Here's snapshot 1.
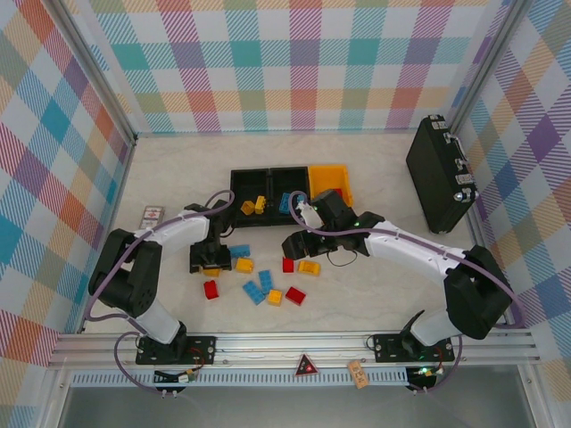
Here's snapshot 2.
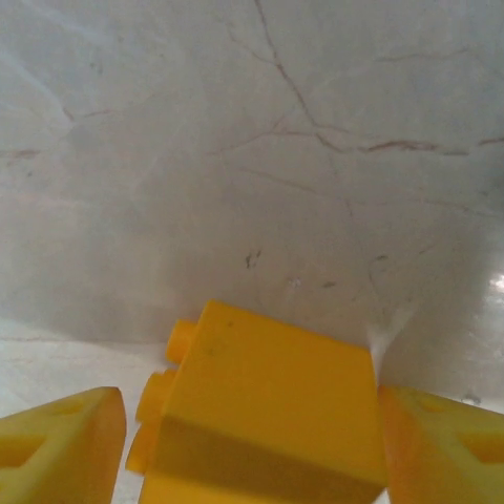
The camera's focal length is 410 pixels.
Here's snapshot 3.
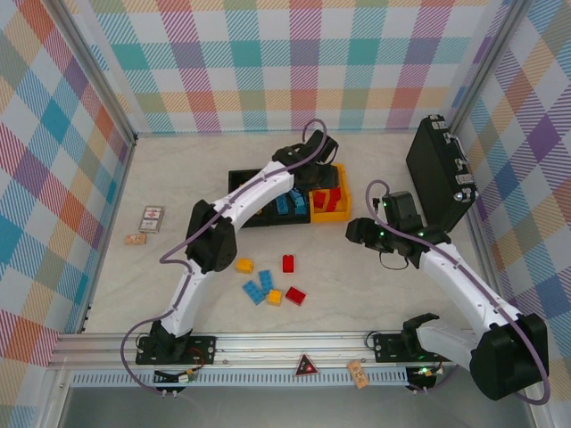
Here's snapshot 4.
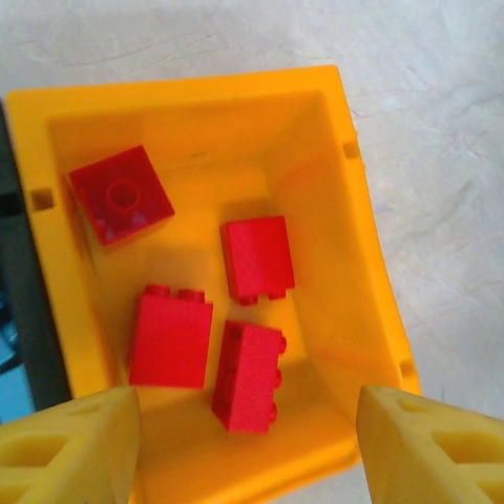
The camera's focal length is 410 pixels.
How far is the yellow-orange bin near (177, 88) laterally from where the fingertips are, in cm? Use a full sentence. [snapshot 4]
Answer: The arm's lateral step to align the jaws with the yellow-orange bin near (177, 88) is 2.4 centimeters to the left.
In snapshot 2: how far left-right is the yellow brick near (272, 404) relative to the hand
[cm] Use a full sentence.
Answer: The sideways correction needed to align the end effector with the yellow brick near (272, 404) is 0.4 centimeters to the right.
